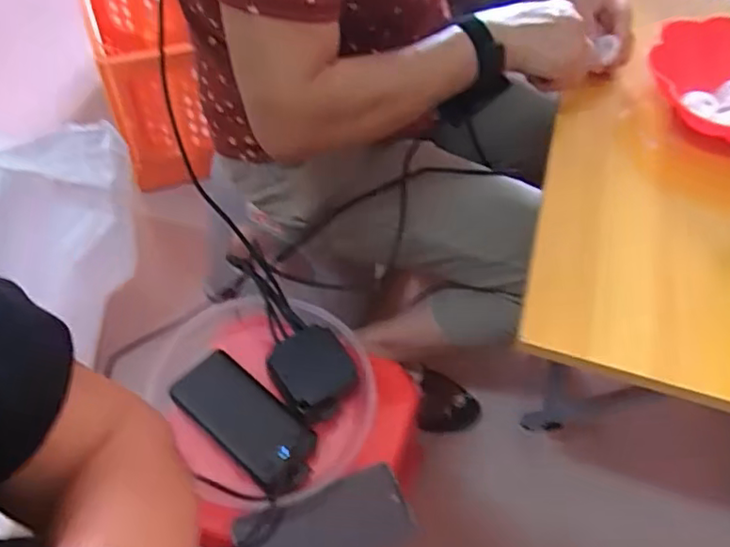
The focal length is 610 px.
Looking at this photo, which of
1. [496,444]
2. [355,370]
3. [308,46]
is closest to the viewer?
[308,46]

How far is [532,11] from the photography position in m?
0.564

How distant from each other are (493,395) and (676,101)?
1.725 ft

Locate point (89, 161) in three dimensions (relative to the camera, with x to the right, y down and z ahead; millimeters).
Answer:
(-312, -128, 688)

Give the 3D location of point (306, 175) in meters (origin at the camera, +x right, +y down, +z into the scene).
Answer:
(-0.064, -0.108, 0.664)

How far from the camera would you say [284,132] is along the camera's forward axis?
1.656ft

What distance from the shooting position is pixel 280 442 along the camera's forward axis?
603mm

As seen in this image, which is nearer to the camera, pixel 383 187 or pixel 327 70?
pixel 327 70

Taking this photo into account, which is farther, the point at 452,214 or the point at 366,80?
the point at 452,214

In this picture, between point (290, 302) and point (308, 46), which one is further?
point (290, 302)

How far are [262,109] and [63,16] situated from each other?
1.254 metres

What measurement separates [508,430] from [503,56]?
2.005 feet

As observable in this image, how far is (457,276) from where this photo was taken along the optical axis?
701mm

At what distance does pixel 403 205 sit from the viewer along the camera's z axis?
661 millimetres

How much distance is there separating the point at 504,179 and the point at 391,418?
0.305 m

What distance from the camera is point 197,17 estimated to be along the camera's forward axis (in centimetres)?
58.0

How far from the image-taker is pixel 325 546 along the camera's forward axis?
57.7 centimetres

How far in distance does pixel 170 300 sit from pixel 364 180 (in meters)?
0.584

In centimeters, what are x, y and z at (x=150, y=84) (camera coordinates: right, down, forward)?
(-34.6, -30.7, 98.1)

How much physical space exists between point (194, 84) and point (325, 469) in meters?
0.630

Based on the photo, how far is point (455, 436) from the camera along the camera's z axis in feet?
3.128

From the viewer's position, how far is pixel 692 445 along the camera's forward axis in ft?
2.701

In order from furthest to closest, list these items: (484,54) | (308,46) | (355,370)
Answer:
1. (355,370)
2. (484,54)
3. (308,46)
